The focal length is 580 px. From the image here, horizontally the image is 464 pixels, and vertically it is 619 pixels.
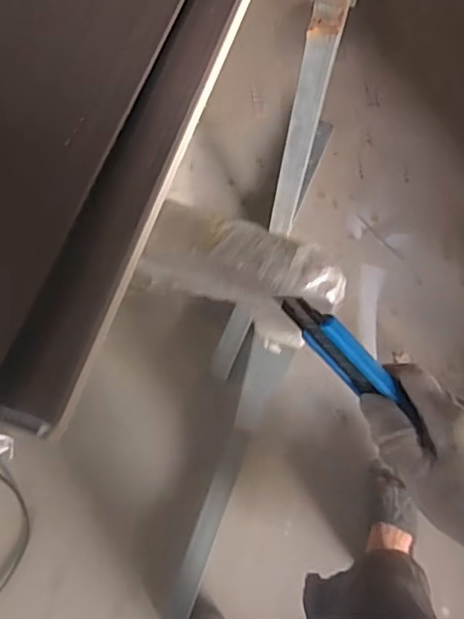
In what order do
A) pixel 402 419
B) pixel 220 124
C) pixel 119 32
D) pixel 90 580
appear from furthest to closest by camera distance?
pixel 220 124, pixel 90 580, pixel 119 32, pixel 402 419

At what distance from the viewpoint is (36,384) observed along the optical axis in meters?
0.362

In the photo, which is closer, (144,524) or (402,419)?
(402,419)

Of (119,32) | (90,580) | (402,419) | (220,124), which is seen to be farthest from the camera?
(220,124)

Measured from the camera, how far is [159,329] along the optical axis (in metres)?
1.412

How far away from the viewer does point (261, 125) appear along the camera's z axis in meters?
1.678

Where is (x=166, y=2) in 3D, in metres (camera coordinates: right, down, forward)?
(-0.055, -0.261, 0.458)

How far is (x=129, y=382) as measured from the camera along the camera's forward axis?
1.388 m

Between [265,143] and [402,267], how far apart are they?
53.8 cm

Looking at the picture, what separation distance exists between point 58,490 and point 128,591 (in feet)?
0.818

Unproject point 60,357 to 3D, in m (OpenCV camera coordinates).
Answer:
(-0.110, 0.030, 0.368)

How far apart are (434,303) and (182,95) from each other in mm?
1169

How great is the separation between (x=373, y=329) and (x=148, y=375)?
54.9 cm

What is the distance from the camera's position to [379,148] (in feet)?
5.292

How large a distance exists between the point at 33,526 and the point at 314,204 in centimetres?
103.3

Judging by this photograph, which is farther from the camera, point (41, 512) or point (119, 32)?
point (41, 512)

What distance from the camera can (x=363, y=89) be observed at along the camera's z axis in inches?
65.65

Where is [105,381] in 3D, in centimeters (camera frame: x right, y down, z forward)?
(-30.2, 16.8, 138.8)

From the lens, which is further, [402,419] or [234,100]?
[234,100]

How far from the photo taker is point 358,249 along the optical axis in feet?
4.957

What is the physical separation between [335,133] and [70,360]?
142.7cm

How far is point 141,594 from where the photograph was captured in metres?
1.250

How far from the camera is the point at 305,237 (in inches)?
59.76
